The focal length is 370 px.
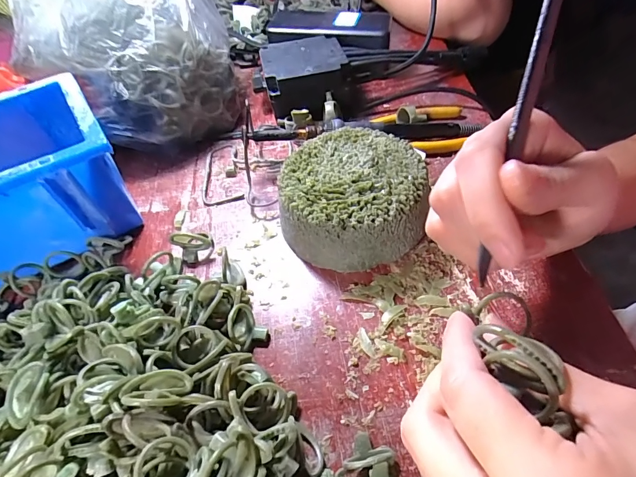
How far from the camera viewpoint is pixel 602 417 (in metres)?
0.096

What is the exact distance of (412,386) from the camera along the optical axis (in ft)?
0.648

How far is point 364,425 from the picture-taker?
0.189 m

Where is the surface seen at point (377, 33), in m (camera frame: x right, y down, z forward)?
(0.062, -0.209, 0.375)

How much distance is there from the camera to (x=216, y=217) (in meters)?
0.303

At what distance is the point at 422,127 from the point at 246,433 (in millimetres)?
268

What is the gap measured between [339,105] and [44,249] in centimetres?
25.9

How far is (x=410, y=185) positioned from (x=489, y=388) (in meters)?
0.156

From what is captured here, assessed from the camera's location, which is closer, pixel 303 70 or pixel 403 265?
pixel 403 265

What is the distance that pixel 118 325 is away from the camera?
205mm

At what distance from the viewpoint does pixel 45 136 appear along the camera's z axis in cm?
32.2

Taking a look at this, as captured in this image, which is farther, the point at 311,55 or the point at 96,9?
the point at 311,55

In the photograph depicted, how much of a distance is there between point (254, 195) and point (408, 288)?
148mm

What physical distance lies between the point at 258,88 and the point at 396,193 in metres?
0.212

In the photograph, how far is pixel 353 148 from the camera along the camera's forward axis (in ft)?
0.870

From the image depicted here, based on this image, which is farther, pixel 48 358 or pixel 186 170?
pixel 186 170

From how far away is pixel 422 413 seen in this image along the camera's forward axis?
0.117 m

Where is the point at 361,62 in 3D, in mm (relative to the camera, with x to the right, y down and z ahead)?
(43, -170, 358)

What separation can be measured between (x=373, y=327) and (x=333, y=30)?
311 mm

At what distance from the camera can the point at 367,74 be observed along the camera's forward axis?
1.197ft

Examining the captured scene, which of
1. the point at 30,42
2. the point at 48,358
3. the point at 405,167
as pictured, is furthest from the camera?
the point at 30,42

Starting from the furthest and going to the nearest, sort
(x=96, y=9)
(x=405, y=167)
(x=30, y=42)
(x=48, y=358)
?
(x=30, y=42), (x=96, y=9), (x=405, y=167), (x=48, y=358)

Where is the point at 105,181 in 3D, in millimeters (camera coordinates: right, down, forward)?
(-141, -38, 266)
